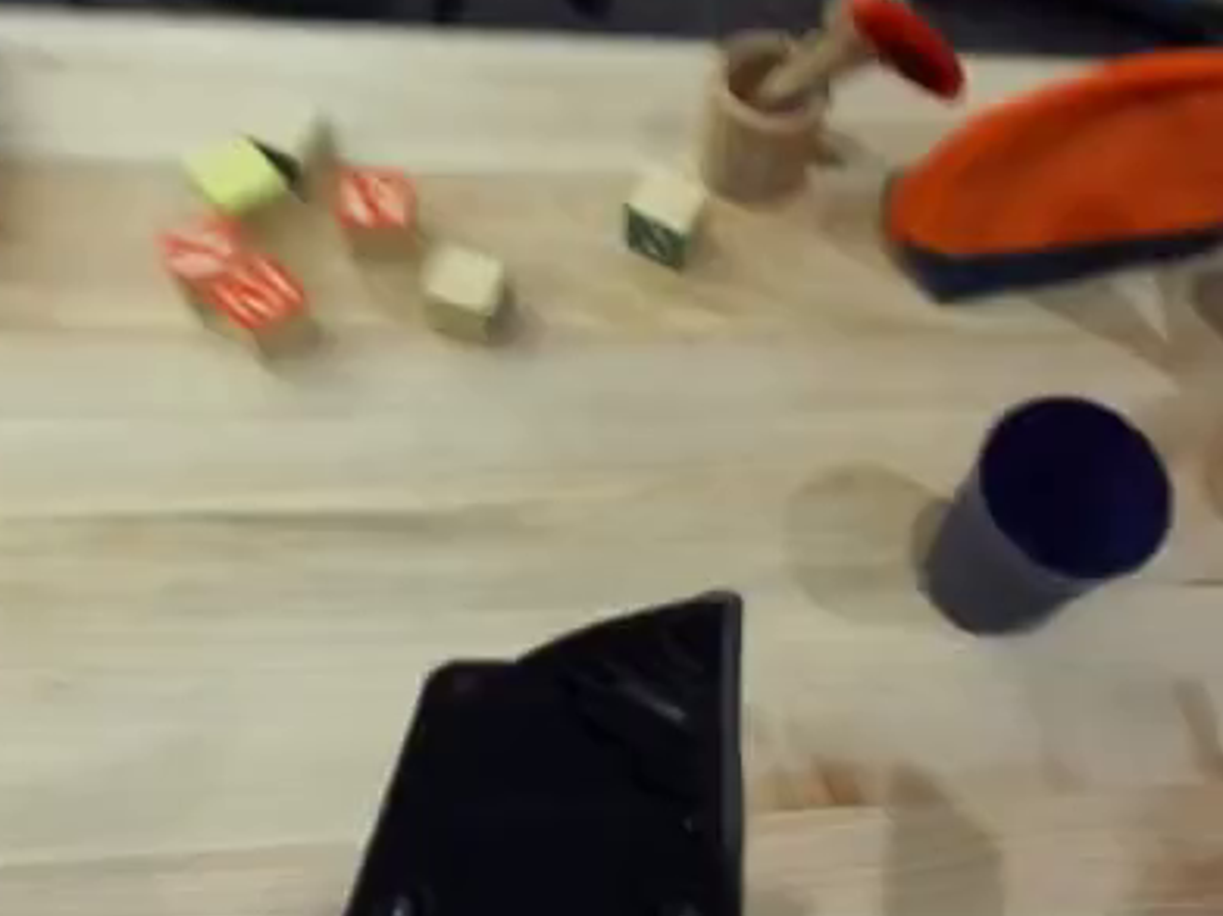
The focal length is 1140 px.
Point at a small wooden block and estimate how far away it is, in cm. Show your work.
Position in the image: (667, 201)
Edges: (648, 256), (675, 176)
Size in pixels = sqrt((675 - 648)^2 + (256 - 176)^2) = 84 px
Actual size: about 3.9 cm
Distance from the camera = focal length * actual size / size in pixels = 1140 * 3.9 / 84 = 52.9 cm
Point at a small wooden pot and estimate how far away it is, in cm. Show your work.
Position in the image: (764, 142)
Edges: (709, 111), (821, 125)
Size in pixels = sqrt((821 - 709)^2 + (125 - 111)^2) = 113 px
Actual size: about 5.3 cm
Distance from the camera = focal length * actual size / size in pixels = 1140 * 5.3 / 113 = 53.5 cm
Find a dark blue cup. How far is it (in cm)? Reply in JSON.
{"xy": [1055, 520], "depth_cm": 48.5}
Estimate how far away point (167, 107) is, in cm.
55.3
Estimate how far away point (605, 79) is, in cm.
59.8
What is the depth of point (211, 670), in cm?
45.0
